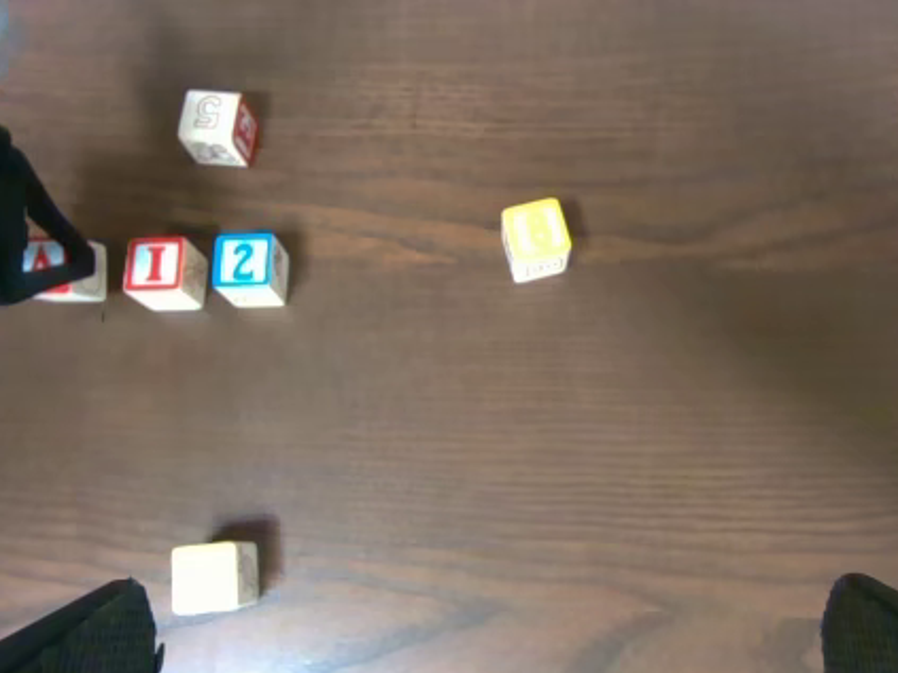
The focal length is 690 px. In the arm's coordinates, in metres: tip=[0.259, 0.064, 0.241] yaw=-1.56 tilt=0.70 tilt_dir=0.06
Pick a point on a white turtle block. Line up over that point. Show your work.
White turtle block: at (166, 264)
Spot straight below the gripper: (499, 587)
Offset right in the image ≈ -0.170 m
Offset up in the image ≈ 0.158 m
Image right, in the arm's axes = (cos(yaw), sin(yaw)) = (cos(-1.56), sin(-1.56)) = (0.011, -1.000)
Image up, in the arm's axes = (-sin(yaw), cos(yaw)) = (1.000, 0.011)
Move = offset right × image right + offset up × image up = -0.170 × (0.011, -1.000) + 0.158 × (1.000, 0.011) = (0.156, 0.172) m
Goal = tip + move = (0.259, 0.064) + (0.156, 0.172) = (0.415, 0.236) m
Length of the move = √(0.156² + 0.172²) = 0.232 m
Already lined up (within 0.02 m)? 0.232 ≥ 0.02, so no
